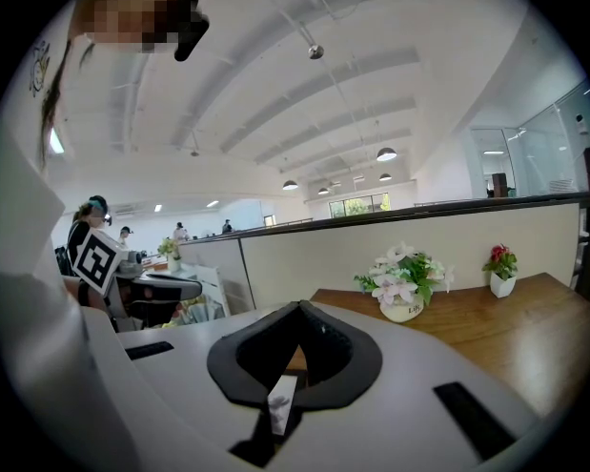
[request] Camera-to-point at (294,217) range?
[reply] 5.49 m.
[request] Is the point at (272,127) or is the point at (379,167) the farther one from the camera?
[reply] The point at (379,167).
[request] Identify the one closer to the camera: the point at (343,137) or the point at (217,134).
[reply] The point at (217,134).
